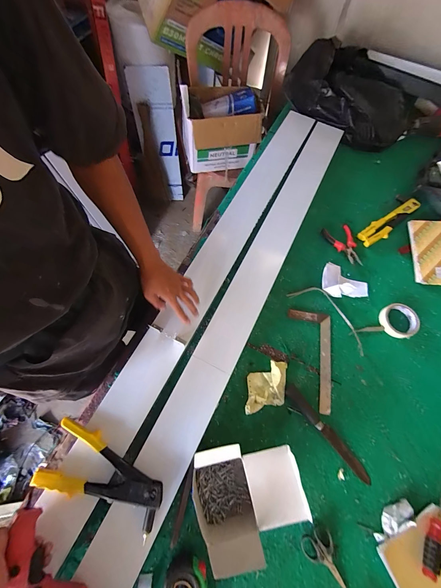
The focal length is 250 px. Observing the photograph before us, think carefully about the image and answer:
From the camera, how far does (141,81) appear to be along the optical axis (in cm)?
113.7

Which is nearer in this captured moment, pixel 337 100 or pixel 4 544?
pixel 4 544

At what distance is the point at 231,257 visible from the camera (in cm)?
157.8

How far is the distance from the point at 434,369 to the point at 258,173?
1.065 m

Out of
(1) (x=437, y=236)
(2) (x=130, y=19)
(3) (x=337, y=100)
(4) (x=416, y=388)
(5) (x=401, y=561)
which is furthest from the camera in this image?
(2) (x=130, y=19)

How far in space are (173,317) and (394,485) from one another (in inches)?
24.19

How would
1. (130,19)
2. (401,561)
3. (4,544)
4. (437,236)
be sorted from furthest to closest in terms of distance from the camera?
1. (130,19)
2. (437,236)
3. (401,561)
4. (4,544)

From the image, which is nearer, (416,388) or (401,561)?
(401,561)

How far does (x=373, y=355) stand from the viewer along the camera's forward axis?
644mm

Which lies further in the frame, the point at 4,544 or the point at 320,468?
the point at 320,468

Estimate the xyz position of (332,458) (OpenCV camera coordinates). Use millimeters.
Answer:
(250, 367, 556)

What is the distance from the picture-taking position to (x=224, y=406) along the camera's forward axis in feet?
1.943

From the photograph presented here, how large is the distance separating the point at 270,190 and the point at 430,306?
886 millimetres

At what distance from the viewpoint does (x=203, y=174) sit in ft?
3.947

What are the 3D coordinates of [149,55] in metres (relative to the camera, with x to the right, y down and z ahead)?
(-0.302, -1.011, 1.052)

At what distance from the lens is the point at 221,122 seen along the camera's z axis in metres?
0.968

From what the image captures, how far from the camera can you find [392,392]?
61.6 centimetres

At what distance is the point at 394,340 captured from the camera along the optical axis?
662mm

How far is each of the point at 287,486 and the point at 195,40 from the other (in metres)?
1.507

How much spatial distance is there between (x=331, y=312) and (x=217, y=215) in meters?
0.454

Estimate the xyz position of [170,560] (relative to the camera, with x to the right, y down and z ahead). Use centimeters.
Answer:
(-9.9, 52.5, 48.9)

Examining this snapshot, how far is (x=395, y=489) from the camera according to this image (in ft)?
1.769

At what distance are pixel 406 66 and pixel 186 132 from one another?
891 millimetres
